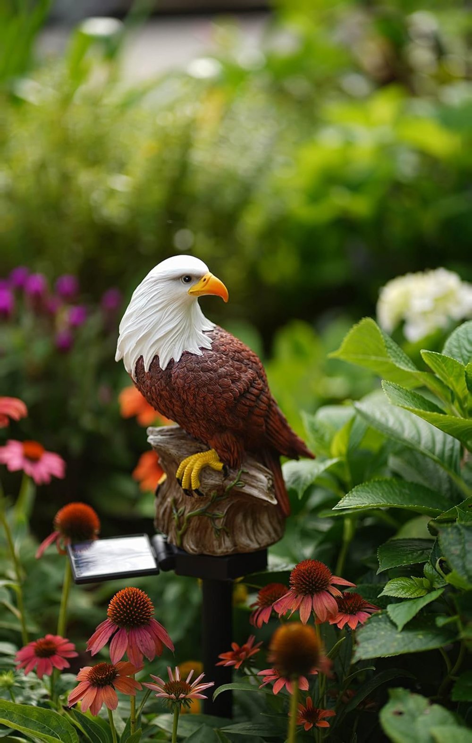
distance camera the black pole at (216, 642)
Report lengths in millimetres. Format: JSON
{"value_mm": 777}
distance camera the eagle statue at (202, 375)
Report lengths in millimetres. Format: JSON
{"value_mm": 719}
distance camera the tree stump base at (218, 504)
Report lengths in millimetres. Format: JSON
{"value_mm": 744}
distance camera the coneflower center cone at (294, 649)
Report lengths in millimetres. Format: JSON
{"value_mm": 601}
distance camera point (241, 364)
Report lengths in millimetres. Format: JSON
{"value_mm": 739}
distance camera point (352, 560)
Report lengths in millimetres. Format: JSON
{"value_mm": 853}
